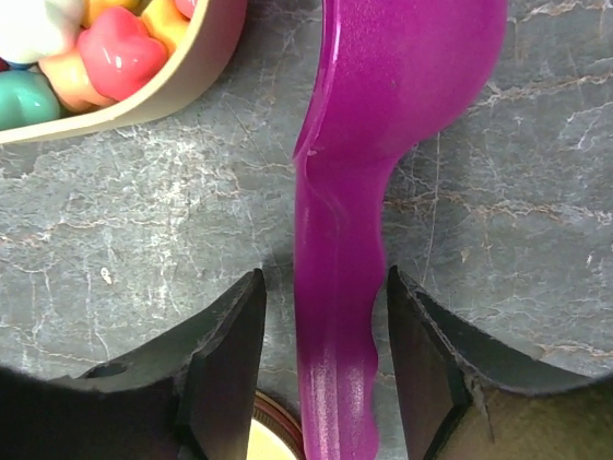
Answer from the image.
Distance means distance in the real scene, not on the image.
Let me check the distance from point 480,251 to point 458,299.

17 mm

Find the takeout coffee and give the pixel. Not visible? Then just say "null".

null

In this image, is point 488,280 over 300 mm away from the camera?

No

